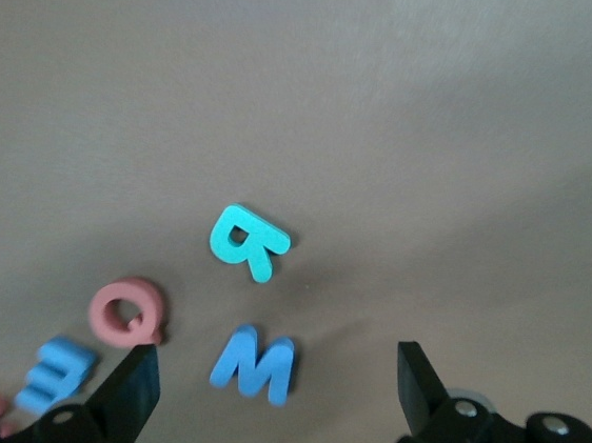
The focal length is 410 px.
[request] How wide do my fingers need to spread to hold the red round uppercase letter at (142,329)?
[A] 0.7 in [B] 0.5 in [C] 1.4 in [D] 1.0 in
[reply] C
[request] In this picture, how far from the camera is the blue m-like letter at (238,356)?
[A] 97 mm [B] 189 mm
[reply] B
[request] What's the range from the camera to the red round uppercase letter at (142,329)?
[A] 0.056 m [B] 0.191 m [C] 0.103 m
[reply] B
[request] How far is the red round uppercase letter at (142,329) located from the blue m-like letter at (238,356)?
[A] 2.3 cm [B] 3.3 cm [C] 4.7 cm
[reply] C
